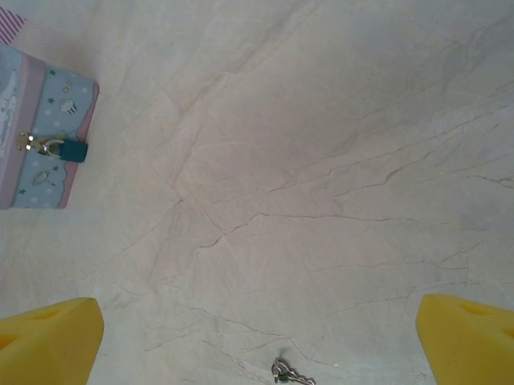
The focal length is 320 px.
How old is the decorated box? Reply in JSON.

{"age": null, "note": "can't tell from the photo"}

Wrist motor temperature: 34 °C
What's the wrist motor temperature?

34 °C

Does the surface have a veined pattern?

Yes, the surface has a marble-like veined pattern.

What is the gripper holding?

The gripper isn't holding anything.

How much farther forward along the gripper's pointing direction is the padlock seen at (71, 149) than the fingertips (centimeters)? Digits only.

28.6

To center the gripper on the padlock seen at (71, 149), go left or right?

left

